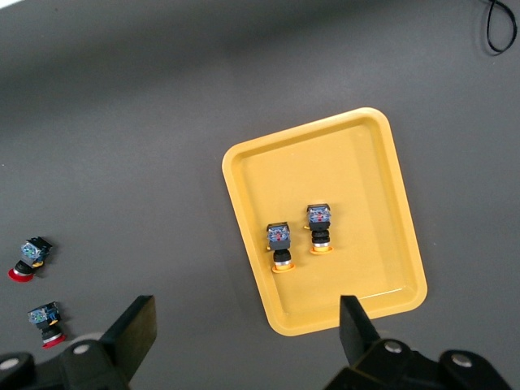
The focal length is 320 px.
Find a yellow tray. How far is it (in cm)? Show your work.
Pixel: (244, 203)
Edge pixels: (246, 249), (408, 202)
Size in pixels = sqrt((408 - 246)^2 + (249 - 202)^2) = 169 px
True size: about 26.5 cm
Depth = focal length * true size / size in pixels = 320 * 26.5 / 169 = 50.2 cm
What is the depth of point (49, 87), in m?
0.54
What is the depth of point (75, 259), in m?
0.58
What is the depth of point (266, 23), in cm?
49.1
